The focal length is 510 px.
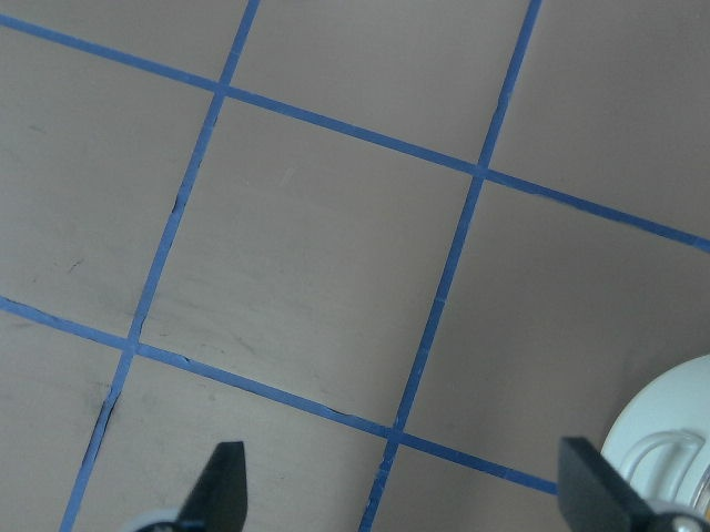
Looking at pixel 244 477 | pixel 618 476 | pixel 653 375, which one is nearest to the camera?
pixel 618 476

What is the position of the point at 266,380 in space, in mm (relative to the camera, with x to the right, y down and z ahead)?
(-79, 99, 438)

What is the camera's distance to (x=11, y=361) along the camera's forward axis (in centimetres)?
44.3

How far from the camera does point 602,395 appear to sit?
431 millimetres

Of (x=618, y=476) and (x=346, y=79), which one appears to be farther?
(x=346, y=79)

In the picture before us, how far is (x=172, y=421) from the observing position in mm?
437

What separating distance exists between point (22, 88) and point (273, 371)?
1.117 ft

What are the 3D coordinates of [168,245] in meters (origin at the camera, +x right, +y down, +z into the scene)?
(-0.167, -0.017, 0.447)

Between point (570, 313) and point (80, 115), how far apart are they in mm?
463

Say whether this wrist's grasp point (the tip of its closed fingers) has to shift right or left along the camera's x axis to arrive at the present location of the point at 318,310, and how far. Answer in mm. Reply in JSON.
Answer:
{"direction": "left", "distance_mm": 47}

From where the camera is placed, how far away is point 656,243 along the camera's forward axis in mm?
438

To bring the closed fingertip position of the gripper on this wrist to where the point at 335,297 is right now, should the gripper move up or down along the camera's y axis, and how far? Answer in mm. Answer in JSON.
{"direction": "up", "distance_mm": 31}

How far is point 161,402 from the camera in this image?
438 mm

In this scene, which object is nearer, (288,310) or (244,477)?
(244,477)

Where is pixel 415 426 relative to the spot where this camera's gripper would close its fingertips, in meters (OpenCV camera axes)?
(0.035, 0.077, 0.272)

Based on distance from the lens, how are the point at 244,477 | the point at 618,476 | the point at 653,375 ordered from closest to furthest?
1. the point at 618,476
2. the point at 244,477
3. the point at 653,375

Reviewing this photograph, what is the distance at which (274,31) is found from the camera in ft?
1.501

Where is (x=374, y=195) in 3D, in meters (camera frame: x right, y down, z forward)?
(0.013, -0.061, 0.446)

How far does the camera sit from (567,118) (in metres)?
0.447

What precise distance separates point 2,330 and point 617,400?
1.741 feet

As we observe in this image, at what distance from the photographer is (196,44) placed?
458mm

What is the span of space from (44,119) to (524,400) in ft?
1.596

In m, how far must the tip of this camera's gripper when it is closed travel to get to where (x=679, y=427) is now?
0.273

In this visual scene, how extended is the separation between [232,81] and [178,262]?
0.167 metres

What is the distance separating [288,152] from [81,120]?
0.188 meters

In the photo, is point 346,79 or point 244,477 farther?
point 346,79

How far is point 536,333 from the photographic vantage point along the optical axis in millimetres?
436
